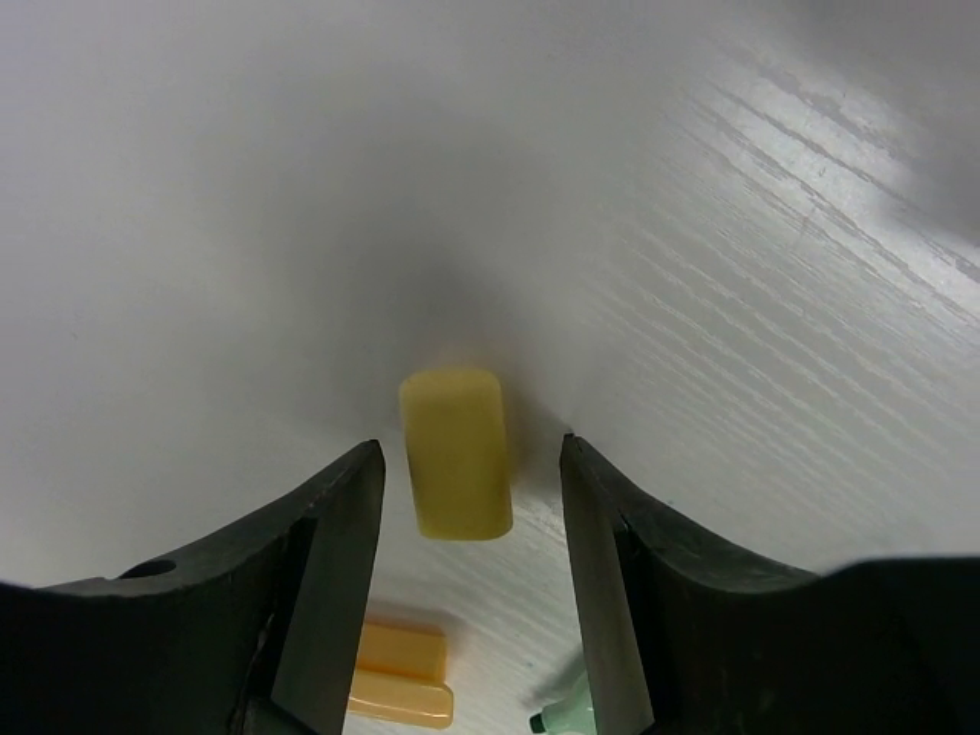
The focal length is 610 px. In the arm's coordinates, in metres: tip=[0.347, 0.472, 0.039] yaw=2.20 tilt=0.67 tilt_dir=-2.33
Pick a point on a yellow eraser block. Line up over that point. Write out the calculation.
Yellow eraser block: at (450, 406)
Where the gripper would land: (471, 450)
Offset right in the image ≈ -0.003 m
Offset up in the image ≈ 0.013 m
Image right, in the arm's axes = (cos(yaw), sin(yaw)) = (cos(2.20), sin(2.20)) = (-0.589, 0.808)
Image up, in the arm's axes = (-sin(yaw), cos(yaw)) = (-0.808, -0.589)
Move = offset right · image right + offset up · image up = -0.003 · (-0.589, 0.808) + 0.013 · (-0.808, -0.589) = (-0.009, -0.010) m
New position = tip + move = (0.347, 0.472) + (-0.009, -0.010) = (0.338, 0.462) m
Length of the move = √((-0.009)² + (-0.010)²) = 0.013 m
Lined up before the move (within 0.02 m)? 0.013 < 0.02, so yes
